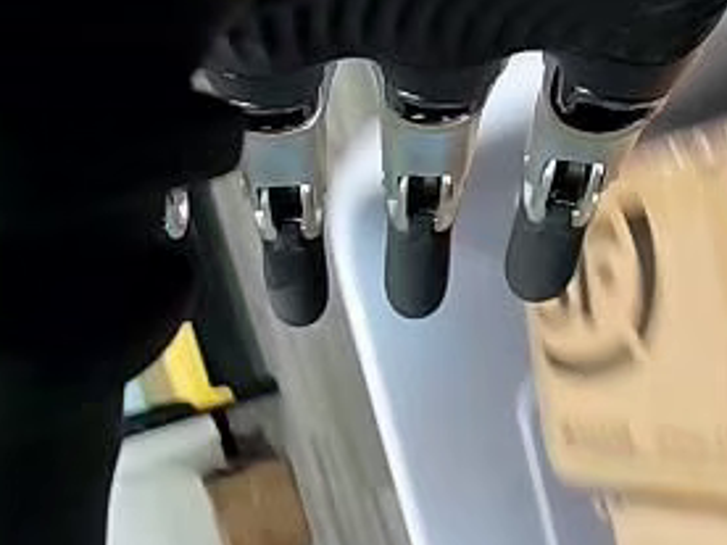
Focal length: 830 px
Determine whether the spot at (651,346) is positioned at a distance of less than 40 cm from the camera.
yep
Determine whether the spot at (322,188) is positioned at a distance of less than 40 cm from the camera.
yep
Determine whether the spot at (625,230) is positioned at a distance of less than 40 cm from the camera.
yep
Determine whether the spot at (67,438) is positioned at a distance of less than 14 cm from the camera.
yep
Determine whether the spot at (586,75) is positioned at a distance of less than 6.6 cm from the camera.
nope
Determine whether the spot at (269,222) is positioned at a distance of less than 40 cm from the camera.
yep
